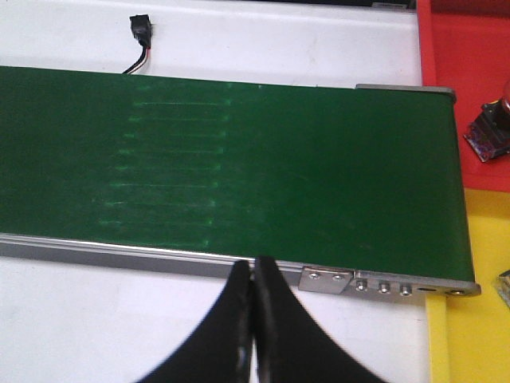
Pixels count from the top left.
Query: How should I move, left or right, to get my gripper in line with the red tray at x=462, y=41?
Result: right
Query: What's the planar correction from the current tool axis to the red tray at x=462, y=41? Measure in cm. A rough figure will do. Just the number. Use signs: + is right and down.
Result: (22, -6)
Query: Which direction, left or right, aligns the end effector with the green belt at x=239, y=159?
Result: left
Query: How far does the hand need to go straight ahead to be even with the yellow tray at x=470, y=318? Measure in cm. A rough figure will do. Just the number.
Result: 15
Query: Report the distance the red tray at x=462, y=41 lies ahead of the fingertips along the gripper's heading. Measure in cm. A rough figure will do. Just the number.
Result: 35
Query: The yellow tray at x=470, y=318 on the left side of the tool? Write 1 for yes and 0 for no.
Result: 0
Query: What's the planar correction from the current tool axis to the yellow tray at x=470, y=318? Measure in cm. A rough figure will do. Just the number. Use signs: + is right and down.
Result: (16, 14)
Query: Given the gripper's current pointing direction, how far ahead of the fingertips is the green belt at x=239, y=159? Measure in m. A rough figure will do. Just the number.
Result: 0.19
